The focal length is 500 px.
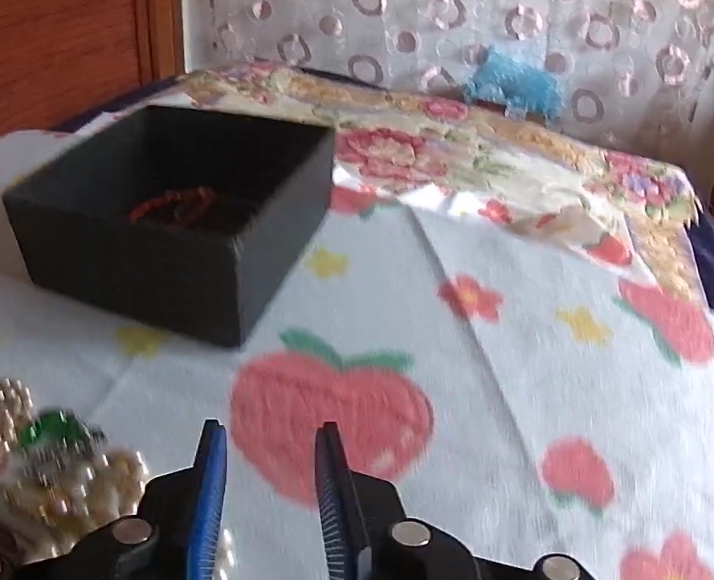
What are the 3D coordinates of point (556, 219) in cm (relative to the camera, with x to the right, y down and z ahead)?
(34.1, -12.0, 79.0)

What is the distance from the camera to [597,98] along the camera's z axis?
1.72m

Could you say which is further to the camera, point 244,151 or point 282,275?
point 244,151

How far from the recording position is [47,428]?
153 millimetres

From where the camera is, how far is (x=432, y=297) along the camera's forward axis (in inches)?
9.78

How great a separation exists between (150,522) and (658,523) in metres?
0.19

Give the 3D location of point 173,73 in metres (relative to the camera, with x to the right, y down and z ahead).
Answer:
(-0.806, -1.018, 2.025)

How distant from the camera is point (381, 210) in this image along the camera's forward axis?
0.31 metres

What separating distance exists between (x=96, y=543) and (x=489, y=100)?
1.92 metres

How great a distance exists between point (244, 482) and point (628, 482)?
0.15 meters

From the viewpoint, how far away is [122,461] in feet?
0.47

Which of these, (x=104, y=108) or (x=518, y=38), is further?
(x=518, y=38)

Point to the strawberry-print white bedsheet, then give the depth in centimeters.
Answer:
[515, 385], 20.8 centimeters

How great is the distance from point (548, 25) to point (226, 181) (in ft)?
6.20

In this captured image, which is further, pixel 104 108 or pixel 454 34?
pixel 454 34

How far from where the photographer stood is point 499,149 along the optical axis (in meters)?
1.15

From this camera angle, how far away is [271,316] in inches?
8.84

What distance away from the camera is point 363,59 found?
1952 millimetres
